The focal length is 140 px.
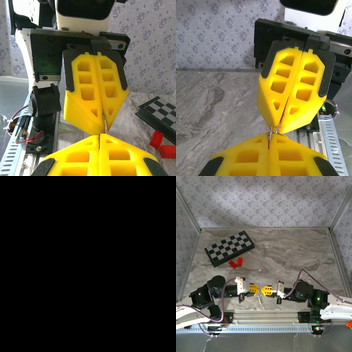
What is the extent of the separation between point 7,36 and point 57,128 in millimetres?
438

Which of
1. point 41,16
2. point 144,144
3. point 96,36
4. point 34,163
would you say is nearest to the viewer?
point 96,36

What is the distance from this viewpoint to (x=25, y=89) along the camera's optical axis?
62.6cm

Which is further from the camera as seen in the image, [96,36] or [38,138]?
[38,138]

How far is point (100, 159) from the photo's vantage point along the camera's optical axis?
63mm

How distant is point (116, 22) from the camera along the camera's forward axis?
62.1cm

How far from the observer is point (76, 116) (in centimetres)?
10.6

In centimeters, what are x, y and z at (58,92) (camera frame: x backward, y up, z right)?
(-40.8, -1.4, -8.1)

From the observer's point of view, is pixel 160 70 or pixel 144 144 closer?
pixel 144 144

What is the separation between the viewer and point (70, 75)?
0.107 meters

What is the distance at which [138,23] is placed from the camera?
0.634 m

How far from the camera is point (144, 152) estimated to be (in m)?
0.067

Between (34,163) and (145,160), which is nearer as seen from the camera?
(145,160)

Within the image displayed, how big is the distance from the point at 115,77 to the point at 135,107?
577 millimetres

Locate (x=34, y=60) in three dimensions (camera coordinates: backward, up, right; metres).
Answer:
(-0.139, 0.027, -0.050)

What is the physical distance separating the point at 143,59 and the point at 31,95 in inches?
22.93

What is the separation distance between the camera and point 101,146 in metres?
0.075

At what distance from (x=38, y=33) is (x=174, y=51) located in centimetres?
79.9

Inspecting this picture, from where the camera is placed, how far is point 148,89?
845 millimetres

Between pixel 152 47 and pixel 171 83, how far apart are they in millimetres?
283

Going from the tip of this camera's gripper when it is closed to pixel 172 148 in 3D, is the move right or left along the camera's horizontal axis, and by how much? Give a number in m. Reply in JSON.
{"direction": "right", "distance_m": 0.263}

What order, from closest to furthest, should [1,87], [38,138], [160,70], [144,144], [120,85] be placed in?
[120,85]
[38,138]
[144,144]
[1,87]
[160,70]

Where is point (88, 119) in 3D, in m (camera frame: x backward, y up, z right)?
(-0.100, -0.022, 0.001)

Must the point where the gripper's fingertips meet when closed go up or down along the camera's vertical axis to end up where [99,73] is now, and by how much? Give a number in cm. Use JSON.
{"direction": "up", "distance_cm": 4.7}

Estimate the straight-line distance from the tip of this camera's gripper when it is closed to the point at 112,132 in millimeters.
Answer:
429

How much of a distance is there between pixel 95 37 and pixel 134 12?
58.4 cm

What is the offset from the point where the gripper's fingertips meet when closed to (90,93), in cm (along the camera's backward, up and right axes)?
(-1.6, 3.1, -0.5)
